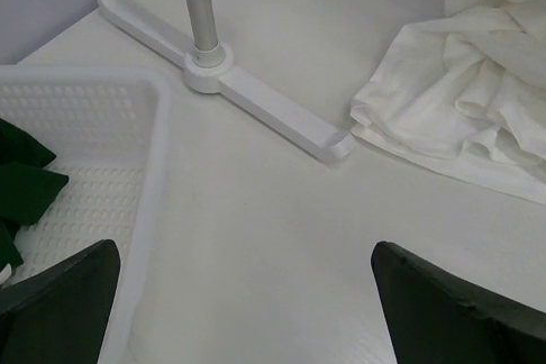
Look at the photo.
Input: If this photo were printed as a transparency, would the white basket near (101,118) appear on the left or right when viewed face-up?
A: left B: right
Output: A
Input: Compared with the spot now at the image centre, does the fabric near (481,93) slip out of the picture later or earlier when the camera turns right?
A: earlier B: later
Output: B
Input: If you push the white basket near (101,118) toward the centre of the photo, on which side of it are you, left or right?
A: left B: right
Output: A
